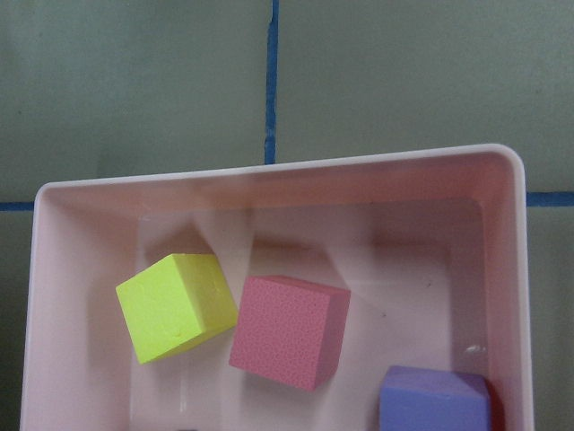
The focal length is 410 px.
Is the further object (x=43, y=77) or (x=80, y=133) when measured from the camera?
(x=43, y=77)

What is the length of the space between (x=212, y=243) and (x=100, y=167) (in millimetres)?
172

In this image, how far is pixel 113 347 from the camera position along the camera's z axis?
15.34 inches

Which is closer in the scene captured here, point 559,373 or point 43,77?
point 559,373

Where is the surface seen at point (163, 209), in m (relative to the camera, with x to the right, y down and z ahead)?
(-0.118, -0.004, 0.395)

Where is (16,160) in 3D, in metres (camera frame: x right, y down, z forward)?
(-0.335, -0.066, 0.510)

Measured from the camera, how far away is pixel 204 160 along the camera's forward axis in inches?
16.08

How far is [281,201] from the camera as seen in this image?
350 millimetres

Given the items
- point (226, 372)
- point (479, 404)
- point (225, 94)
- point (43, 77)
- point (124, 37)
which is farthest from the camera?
point (43, 77)

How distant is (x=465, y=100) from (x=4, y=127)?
1.770 feet

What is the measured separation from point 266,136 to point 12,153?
0.348 metres

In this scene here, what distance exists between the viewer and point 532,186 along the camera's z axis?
0.989 feet

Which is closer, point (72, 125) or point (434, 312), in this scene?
point (434, 312)

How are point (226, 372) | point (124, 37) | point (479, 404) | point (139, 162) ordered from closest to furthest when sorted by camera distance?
point (479, 404)
point (226, 372)
point (139, 162)
point (124, 37)

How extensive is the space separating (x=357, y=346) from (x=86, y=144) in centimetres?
36.6

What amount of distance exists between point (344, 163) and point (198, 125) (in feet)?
0.688

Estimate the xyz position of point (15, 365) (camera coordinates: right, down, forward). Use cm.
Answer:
(-30.5, 17.0, 46.3)

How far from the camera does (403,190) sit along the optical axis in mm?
310

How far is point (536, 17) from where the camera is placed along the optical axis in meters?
0.316

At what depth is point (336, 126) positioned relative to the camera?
36.3cm

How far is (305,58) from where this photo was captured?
0.383 m

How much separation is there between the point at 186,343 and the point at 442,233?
8.56 inches

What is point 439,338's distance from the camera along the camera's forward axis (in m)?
0.308
